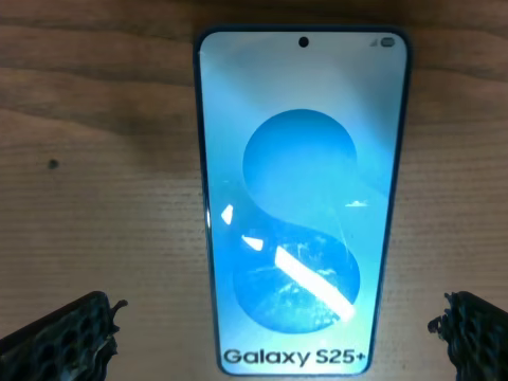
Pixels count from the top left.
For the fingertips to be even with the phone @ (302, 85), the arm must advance 5.2cm.
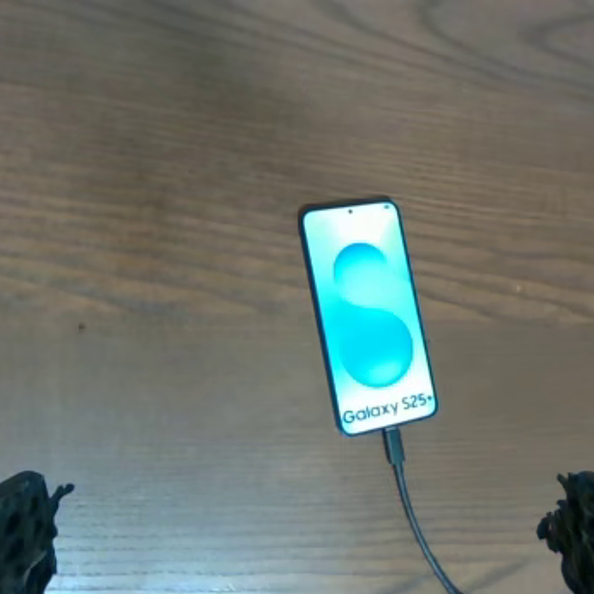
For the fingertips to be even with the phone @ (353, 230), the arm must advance 30.5cm.
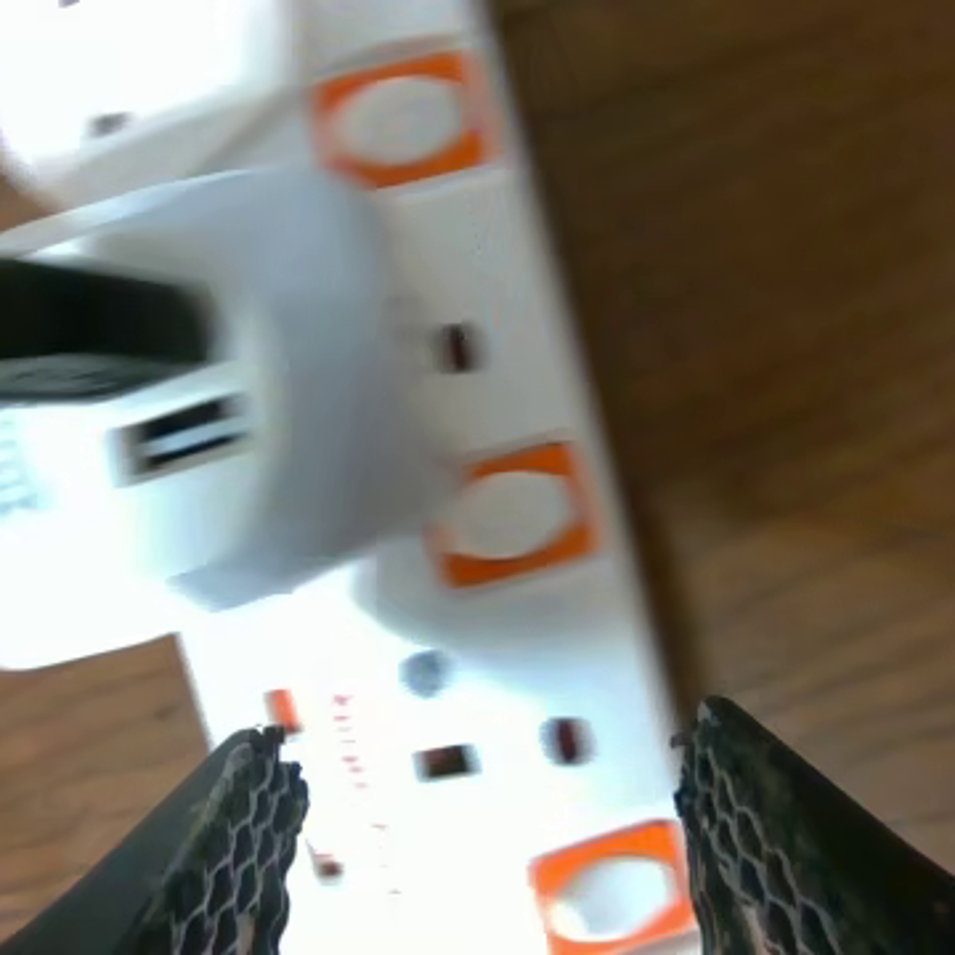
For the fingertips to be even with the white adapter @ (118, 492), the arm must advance 0.9cm.
